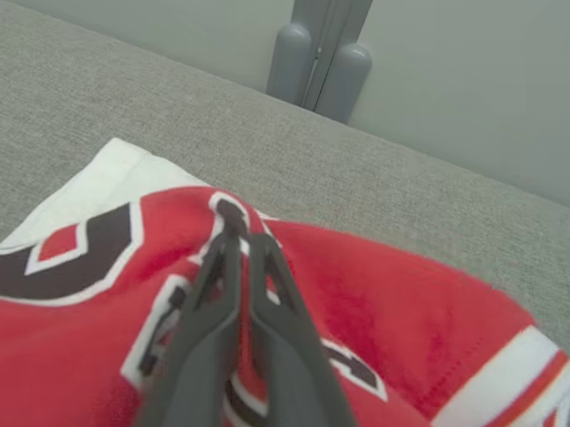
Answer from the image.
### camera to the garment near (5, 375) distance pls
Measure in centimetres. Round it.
7

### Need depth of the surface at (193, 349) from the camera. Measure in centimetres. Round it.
7

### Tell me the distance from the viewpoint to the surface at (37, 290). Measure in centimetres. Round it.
9

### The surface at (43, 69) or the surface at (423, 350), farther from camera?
surface at (43, 69)

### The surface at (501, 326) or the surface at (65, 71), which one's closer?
surface at (501, 326)

